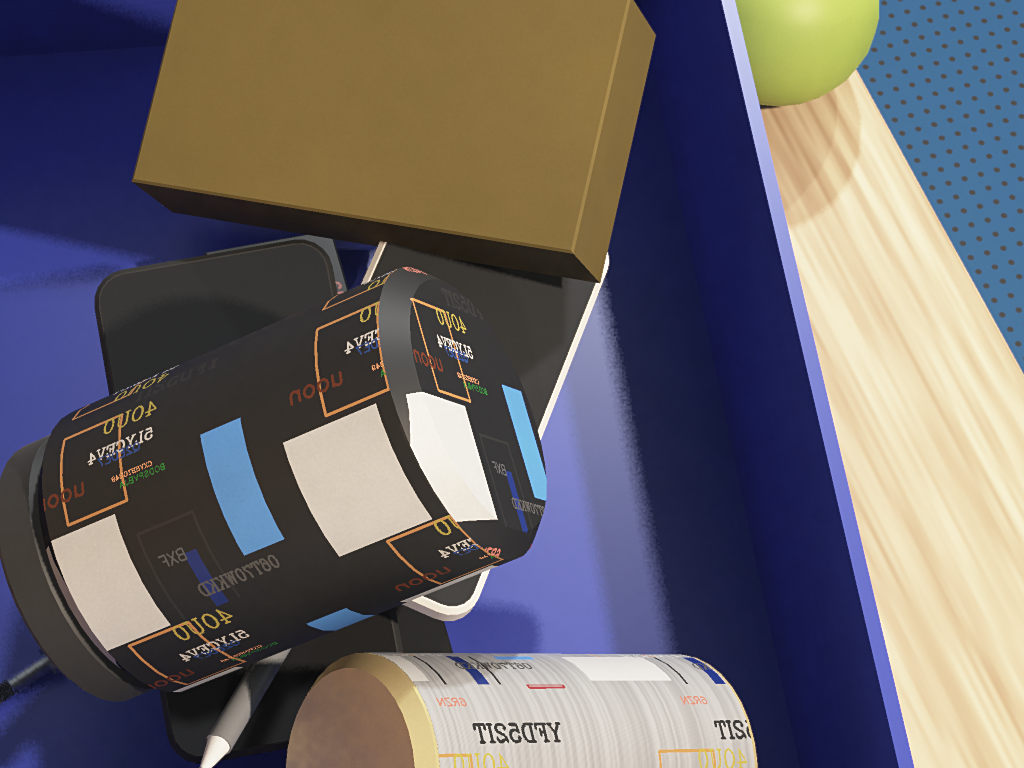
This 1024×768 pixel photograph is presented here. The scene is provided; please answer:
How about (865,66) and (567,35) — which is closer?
(567,35)

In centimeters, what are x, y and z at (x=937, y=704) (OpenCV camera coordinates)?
(13.8, 10.4, 100.7)

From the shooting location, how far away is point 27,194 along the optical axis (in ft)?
3.582

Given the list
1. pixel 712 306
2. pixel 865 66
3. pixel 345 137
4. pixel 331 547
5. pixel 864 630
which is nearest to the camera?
pixel 331 547

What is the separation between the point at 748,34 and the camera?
1.091 metres

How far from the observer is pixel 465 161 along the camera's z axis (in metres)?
0.933

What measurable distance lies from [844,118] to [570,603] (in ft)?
0.762

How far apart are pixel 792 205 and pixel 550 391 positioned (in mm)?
193

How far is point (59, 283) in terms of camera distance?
1072 mm

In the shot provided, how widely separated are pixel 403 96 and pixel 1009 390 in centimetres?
26.0

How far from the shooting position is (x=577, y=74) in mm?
930

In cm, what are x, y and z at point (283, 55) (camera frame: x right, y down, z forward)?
(-7.0, -10.1, 95.5)

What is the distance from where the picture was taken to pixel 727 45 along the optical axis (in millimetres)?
1004

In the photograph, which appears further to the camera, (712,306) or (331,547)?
(712,306)

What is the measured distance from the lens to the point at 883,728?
87.3 centimetres

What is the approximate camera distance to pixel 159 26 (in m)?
1.123

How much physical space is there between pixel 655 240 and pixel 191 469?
0.312 meters
